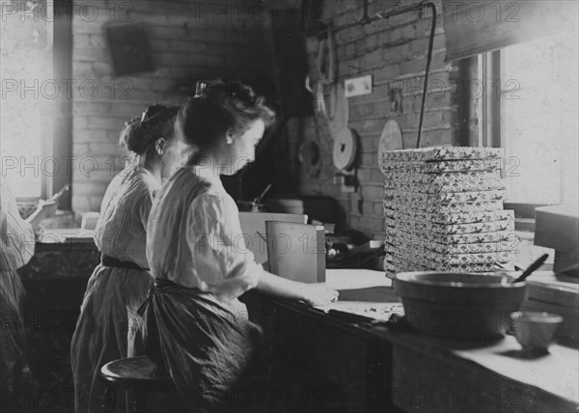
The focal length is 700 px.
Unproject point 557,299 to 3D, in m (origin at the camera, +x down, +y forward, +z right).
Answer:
(0.31, 2.35, 0.90)

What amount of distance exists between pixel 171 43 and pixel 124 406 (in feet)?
11.8

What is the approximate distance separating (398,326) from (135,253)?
1.64 m

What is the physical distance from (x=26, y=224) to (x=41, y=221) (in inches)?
54.7

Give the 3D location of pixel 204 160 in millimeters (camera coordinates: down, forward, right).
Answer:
(-176, 2697, -328)

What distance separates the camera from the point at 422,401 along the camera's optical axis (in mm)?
2387

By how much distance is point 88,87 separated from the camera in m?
5.93

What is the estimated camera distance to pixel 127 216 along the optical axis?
140 inches

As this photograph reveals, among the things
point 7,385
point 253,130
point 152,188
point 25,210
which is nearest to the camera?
point 253,130

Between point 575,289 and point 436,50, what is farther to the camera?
point 436,50

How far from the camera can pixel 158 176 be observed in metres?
3.76

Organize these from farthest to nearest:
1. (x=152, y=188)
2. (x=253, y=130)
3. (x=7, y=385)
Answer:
1. (x=7, y=385)
2. (x=152, y=188)
3. (x=253, y=130)

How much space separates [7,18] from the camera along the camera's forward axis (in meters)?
5.70

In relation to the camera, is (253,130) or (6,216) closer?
(253,130)

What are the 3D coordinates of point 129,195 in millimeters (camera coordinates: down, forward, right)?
(-56, 3562, -811)

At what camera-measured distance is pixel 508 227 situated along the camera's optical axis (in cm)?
306

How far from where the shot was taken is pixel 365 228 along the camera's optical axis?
16.4ft

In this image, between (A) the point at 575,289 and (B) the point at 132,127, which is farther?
(B) the point at 132,127

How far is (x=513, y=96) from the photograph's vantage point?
12.2 ft

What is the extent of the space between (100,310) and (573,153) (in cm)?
250

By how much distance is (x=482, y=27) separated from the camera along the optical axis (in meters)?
3.69

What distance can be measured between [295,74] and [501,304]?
3.95m

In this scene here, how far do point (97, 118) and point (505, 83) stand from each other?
354cm
